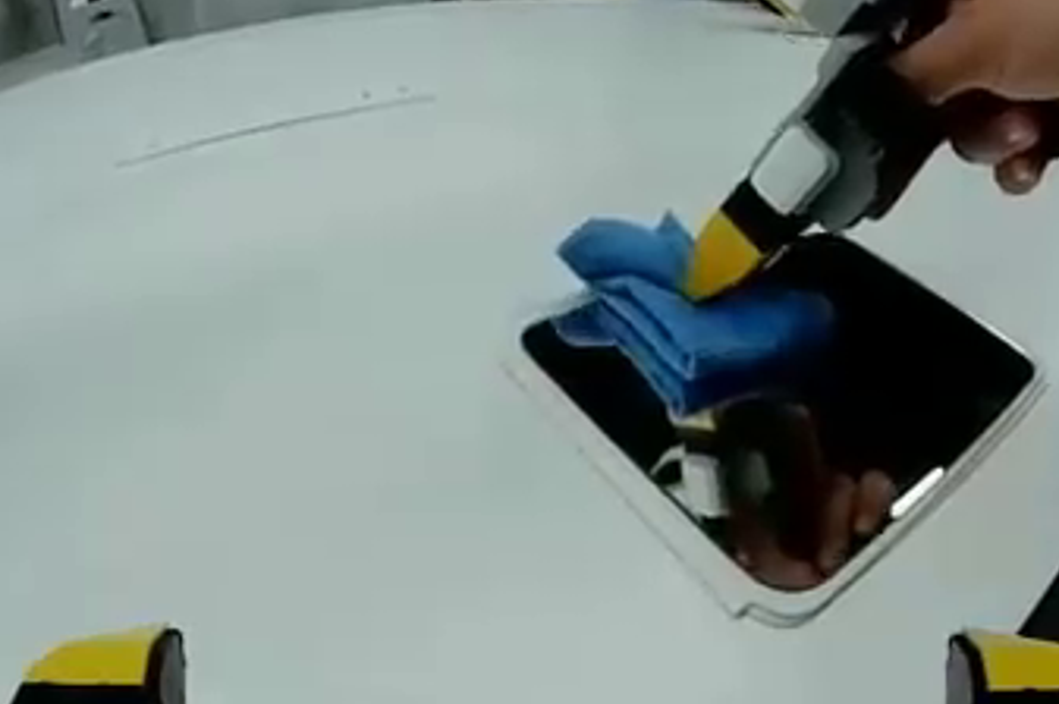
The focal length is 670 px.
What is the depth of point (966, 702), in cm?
8.1
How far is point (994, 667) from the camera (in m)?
0.083
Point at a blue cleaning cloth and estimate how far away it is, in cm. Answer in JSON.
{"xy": [708, 353], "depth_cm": 26.1}
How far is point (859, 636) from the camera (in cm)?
19.3
